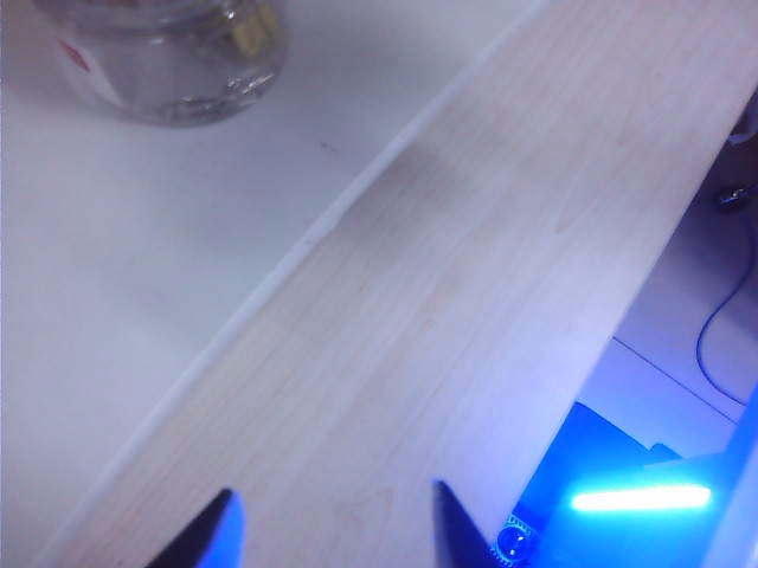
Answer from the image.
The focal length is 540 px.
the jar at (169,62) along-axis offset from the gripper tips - 20.1 cm
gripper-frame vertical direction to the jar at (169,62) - up
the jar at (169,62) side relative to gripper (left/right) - left
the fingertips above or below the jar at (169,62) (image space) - below
